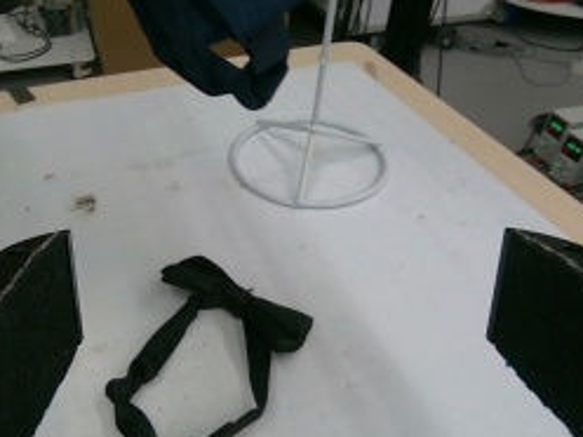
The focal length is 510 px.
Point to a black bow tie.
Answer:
[217,348]

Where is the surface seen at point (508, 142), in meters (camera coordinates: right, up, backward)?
(0.721, 0.255, -1.821)

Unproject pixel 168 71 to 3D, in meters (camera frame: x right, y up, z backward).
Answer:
(-0.149, 0.176, -0.605)

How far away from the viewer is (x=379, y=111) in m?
0.538

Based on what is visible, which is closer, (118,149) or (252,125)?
(118,149)

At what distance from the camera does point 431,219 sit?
41.2 centimetres

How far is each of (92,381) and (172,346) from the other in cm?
4.9

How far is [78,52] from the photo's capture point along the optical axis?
6.549 feet

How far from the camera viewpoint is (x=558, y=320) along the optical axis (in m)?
0.083

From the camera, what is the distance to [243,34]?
188 millimetres

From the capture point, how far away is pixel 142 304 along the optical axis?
0.320m

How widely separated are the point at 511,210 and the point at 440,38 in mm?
2220

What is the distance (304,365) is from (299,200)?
0.490ft

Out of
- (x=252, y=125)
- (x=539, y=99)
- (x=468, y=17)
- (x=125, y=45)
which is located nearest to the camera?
(x=252, y=125)

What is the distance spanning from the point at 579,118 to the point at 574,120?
0.028 meters

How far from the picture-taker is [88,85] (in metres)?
0.574

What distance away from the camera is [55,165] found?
0.428 meters

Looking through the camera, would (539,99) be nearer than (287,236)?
No
